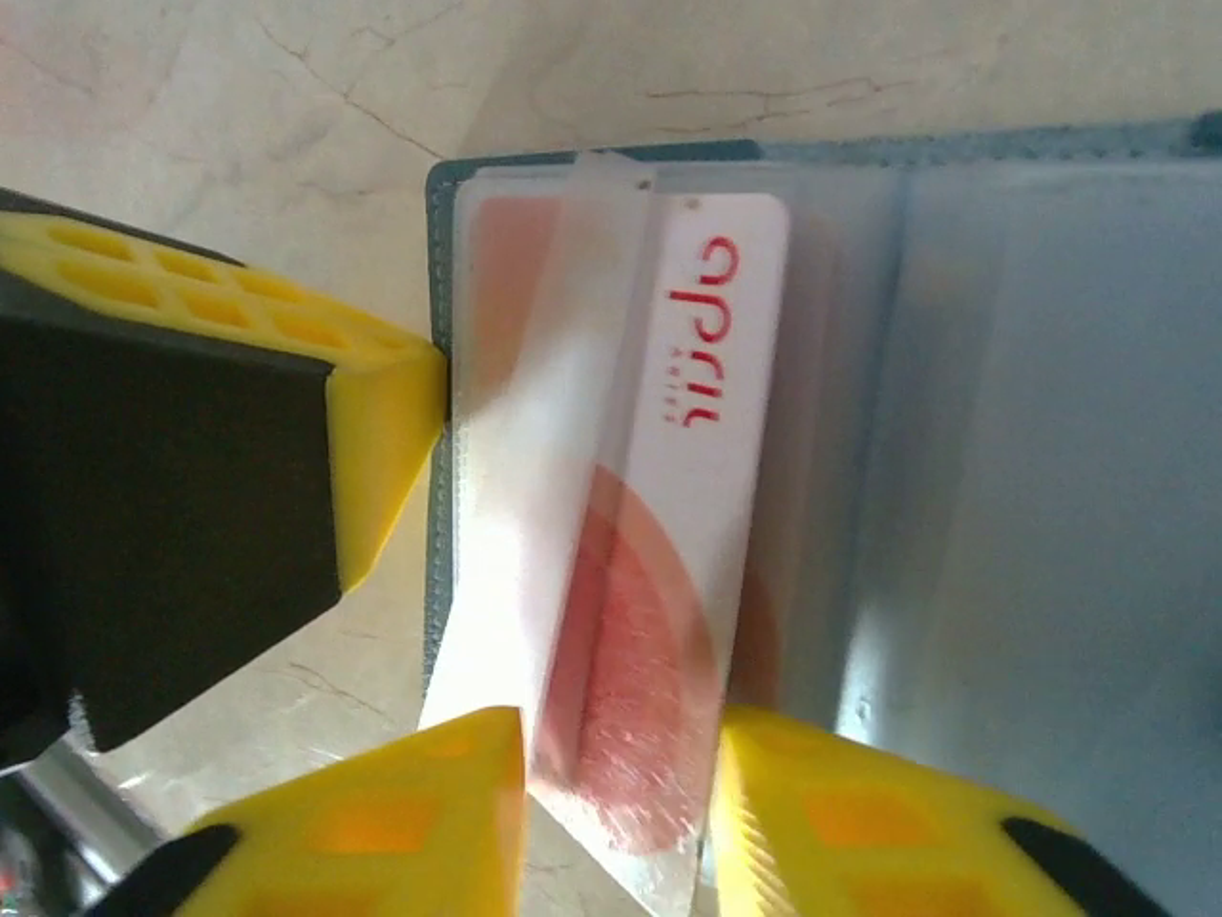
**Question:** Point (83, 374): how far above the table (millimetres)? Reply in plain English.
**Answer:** Point (83, 374) is 63 millimetres above the table.

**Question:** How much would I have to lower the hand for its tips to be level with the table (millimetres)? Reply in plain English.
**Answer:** The tool tip's height over the table is 25 millimetres.

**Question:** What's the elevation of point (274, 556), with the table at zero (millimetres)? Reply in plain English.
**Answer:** Point (274, 556) is 43 millimetres above the table.

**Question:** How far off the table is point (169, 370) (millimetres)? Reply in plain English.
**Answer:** Relative to the table, the height of point (169, 370) is 55 millimetres.

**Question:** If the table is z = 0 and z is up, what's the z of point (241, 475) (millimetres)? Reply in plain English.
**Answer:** Measured up from the table, point (241, 475) is at 47 millimetres.

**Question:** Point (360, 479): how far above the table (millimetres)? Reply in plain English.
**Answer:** Point (360, 479) is 32 millimetres above the table.

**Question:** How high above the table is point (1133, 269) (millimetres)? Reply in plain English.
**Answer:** Point (1133, 269) is 0 millimetres above the table.

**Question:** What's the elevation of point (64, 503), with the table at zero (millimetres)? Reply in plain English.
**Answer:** Point (64, 503) is 64 millimetres above the table.

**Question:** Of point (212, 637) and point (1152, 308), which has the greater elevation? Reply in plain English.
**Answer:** Of point (212, 637) and point (1152, 308), point (212, 637) is higher.

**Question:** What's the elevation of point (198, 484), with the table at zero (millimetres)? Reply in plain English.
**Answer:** Point (198, 484) is 52 millimetres above the table.

